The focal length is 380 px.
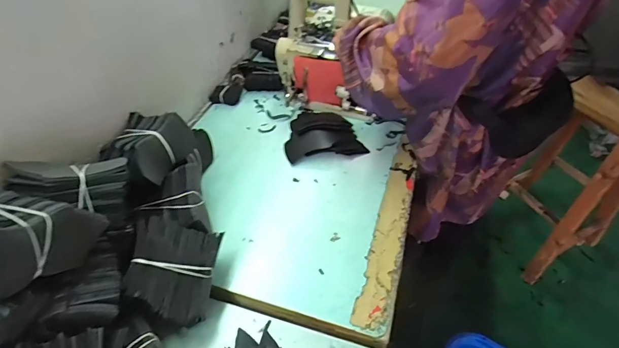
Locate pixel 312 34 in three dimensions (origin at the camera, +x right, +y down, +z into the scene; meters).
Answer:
(0.007, -0.365, 0.986)

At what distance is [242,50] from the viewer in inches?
43.89

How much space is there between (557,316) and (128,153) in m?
1.64

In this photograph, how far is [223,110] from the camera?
968 mm

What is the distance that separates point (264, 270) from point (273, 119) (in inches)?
16.67

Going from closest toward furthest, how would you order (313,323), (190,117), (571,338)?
1. (313,323)
2. (190,117)
3. (571,338)

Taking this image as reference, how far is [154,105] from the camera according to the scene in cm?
77.7

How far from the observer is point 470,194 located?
891 mm

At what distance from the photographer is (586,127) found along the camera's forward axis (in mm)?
1953

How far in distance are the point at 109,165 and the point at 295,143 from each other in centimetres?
42.6

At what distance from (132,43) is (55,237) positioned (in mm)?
397

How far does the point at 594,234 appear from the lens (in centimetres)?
159.6

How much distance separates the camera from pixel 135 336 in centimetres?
49.9

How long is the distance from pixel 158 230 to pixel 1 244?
0.729 feet

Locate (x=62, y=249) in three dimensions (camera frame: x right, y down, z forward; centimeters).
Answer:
(-29.1, 8.9, 44.6)

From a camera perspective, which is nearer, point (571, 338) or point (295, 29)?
point (295, 29)

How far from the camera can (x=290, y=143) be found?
879 millimetres

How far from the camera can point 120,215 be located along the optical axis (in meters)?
0.55

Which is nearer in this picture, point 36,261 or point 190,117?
point 36,261

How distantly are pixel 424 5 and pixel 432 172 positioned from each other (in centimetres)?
42.1

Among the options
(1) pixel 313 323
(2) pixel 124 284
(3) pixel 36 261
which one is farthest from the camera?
(1) pixel 313 323

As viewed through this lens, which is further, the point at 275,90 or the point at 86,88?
the point at 275,90

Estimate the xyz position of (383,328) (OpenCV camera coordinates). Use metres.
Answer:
(0.115, 0.240, 0.583)
